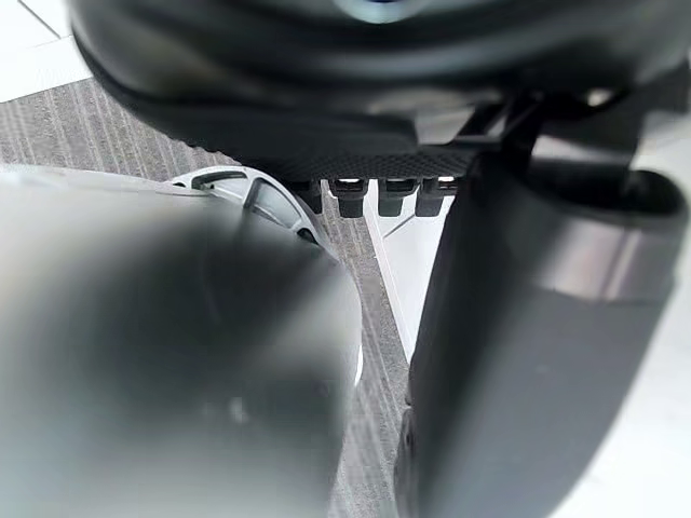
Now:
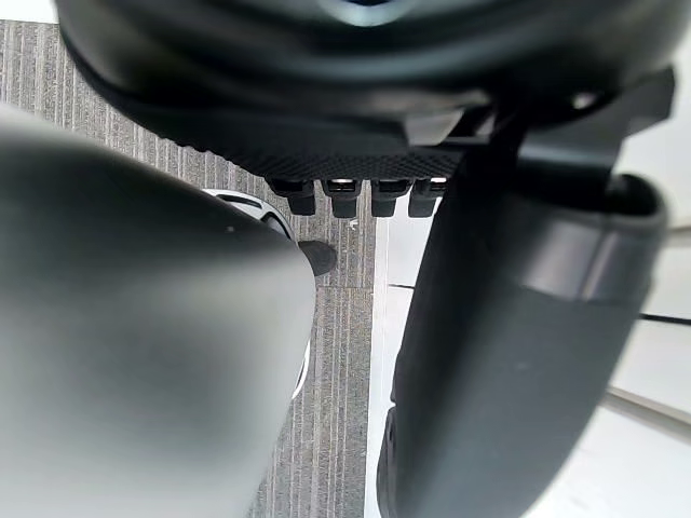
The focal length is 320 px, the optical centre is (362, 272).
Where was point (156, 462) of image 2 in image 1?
out of view
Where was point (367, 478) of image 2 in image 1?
hidden
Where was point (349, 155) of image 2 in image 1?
on the gripper
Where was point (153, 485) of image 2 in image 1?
out of view
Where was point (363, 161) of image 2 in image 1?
on the gripper
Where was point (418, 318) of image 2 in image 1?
on the gripper
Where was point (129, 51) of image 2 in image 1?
on the gripper
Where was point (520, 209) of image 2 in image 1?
on the gripper
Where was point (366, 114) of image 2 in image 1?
on the gripper
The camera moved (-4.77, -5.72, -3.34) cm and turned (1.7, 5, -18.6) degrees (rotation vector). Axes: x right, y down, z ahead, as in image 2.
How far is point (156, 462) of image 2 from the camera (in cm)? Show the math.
Same point in image 1: out of view, so can't triangulate
Estimated depth ≈ 6.7 cm
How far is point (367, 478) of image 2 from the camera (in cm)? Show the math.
Same point in image 1: hidden, so can't triangulate
Estimated depth ≈ 66.2 cm
